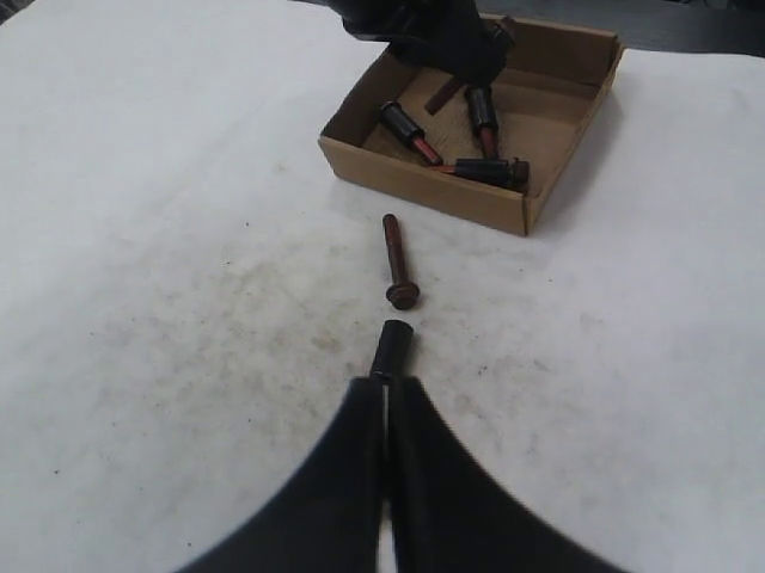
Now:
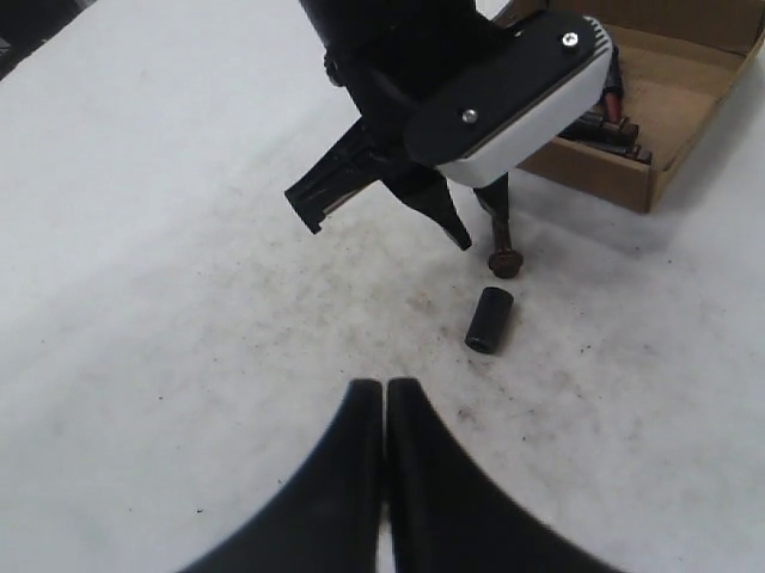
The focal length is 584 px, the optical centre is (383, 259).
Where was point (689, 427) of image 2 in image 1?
[579, 435]
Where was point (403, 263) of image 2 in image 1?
[305, 303]
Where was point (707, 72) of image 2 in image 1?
[569, 103]
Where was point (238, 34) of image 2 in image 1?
[122, 83]
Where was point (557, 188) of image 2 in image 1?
[446, 218]
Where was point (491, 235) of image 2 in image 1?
[388, 269]
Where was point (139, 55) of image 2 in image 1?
[16, 109]
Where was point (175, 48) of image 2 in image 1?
[54, 100]
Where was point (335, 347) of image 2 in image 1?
[241, 397]
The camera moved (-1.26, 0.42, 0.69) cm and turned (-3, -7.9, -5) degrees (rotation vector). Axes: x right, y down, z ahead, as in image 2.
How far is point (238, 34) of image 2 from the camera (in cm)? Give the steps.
In image 1: (122, 83)
Lens distortion: small
With the camera's turn undone = (122, 83) rotated by (3, 7.9, 5) degrees = (227, 40)
Disparity in x = 227 - 238 = -11 px
Pixels from centre = 227 - 383 = -156 px
Depth = (focal length × move right - pixels from centre × move ahead) / disparity = (584 × (-1.26) - (-156) × 0.69) / (-11) = (-735.84 - (-107.64)) / (-11) = -628.2 / (-11) = 57.1 cm
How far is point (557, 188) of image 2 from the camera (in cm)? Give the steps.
In image 1: (446, 218)
Lens distortion: small
With the camera's turn undone = (446, 218) rotated by (3, 7.9, 5) degrees = (535, 195)
Disparity in x = 535 - 557 = -22 px
Pixels from centre = 535 - 383 = 152 px
Depth = (focal length × move right - pixels from centre × move ahead) / disparity = (584 × (-1.26) - 152 × 0.69) / (-22) = (-735.84 - 104.88) / (-22) = -840.72 / (-22) = 38.2 cm
